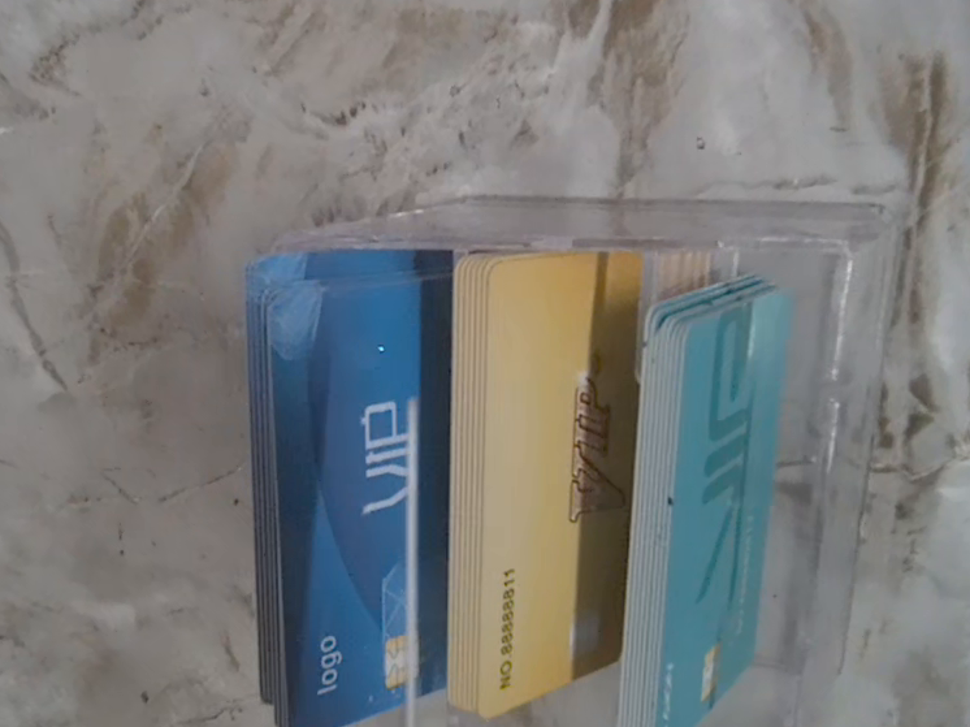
length of the blue credit card at (347,347) ... 89mm
object width the blue credit card at (347,347) ... 36mm
